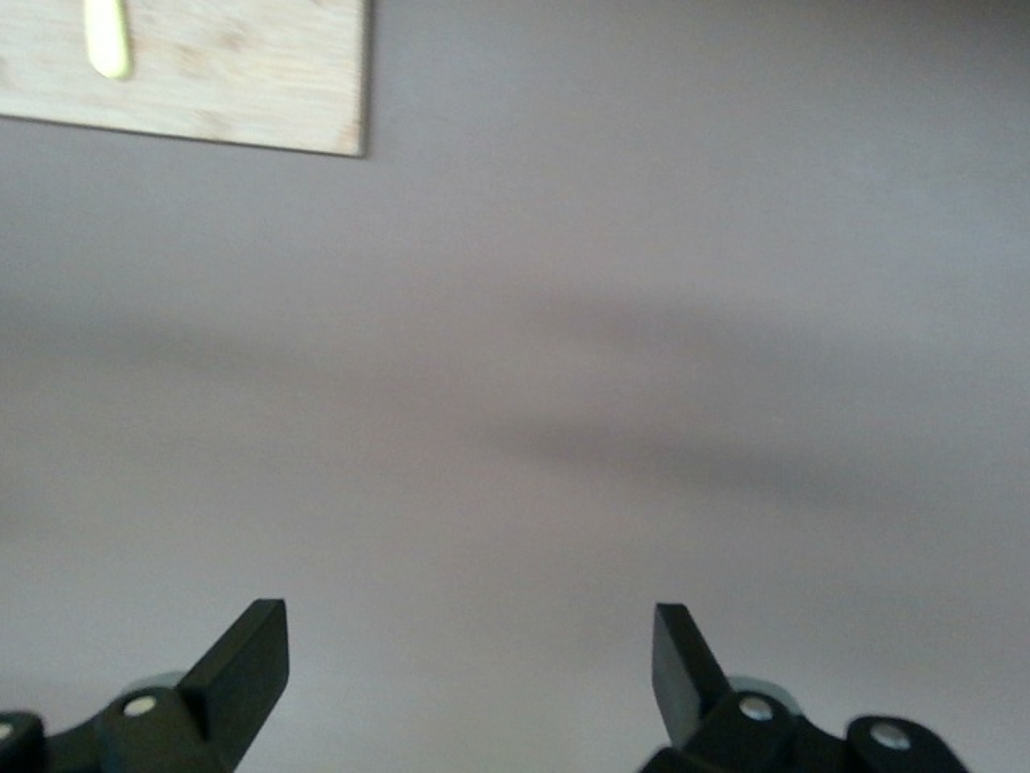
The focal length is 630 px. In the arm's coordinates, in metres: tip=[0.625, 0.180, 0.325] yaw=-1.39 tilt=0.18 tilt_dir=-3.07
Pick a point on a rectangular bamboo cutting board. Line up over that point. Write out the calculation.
Rectangular bamboo cutting board: at (208, 73)
Spot straight below the gripper: (508, 343)
Gap right in the image ≈ -0.196 m
Gap up in the image ≈ 0.190 m
Image right, in the arm's axes = (cos(yaw), sin(yaw)) = (cos(-1.39), sin(-1.39)) = (0.180, -0.984)
Image up, in the arm's axes = (-sin(yaw), cos(yaw)) = (0.984, 0.180)
Move = gap right × image right + gap up × image up = -0.196 × (0.180, -0.984) + 0.190 × (0.984, 0.180) = (0.152, 0.227) m
New position = tip + move = (0.625, 0.180) + (0.152, 0.227) = (0.777, 0.407) m
Length of the move = √(0.152² + 0.227²) = 0.273 m
Lined up already (within 0.02 m)? 0.273 ≥ 0.02, so no
